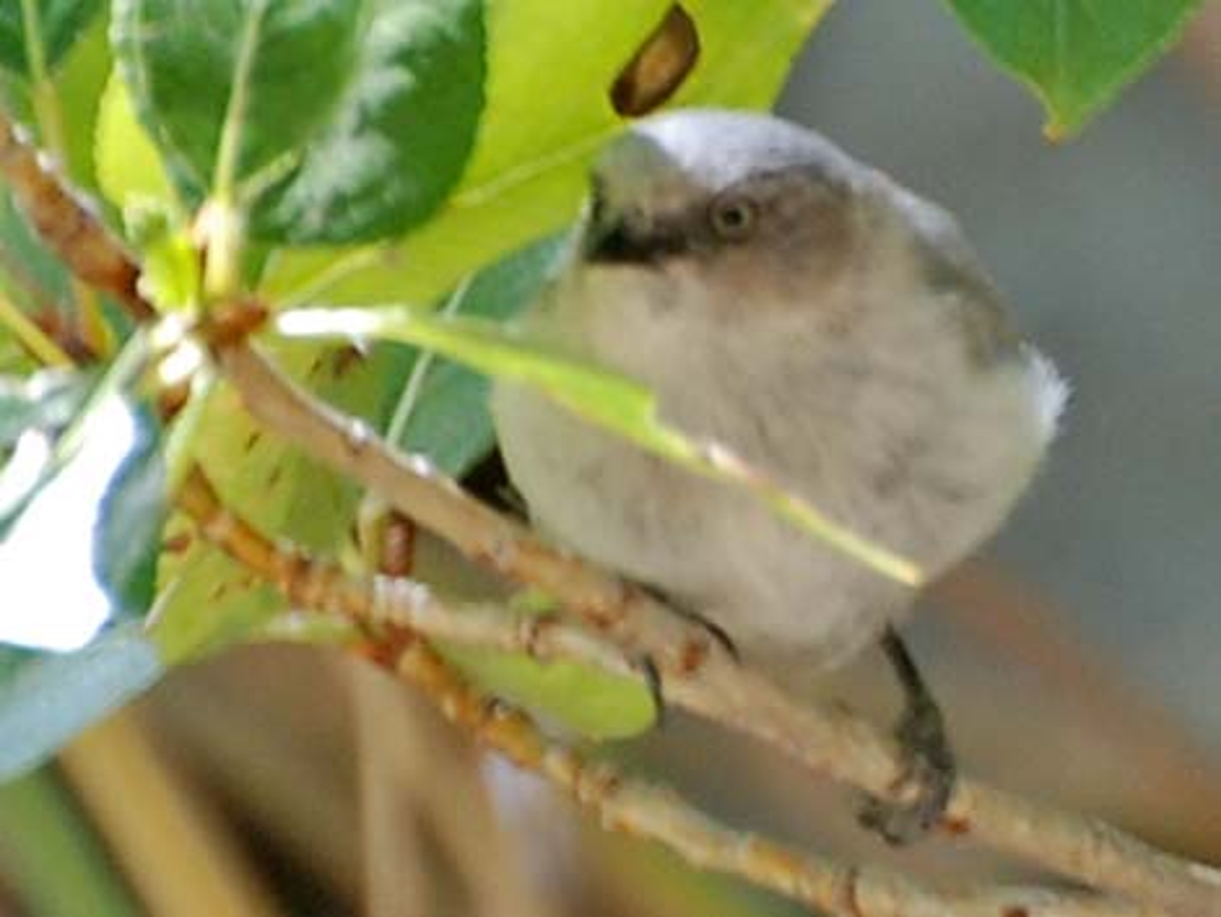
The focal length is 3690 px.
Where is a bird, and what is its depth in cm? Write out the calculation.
Pixel: (788, 390)
Edge pixels: (658, 115), (944, 806)
Apparent span = √((944 − 658)² + (806 − 115)²) = 748 px
Real span ≈ 6.5 cm
Depth = focal length × real span / apparent span = 3690 × 6.5 / 748 = 32.1 cm
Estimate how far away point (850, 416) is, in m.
0.32
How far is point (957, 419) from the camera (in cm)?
32.2
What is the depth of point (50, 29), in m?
0.27
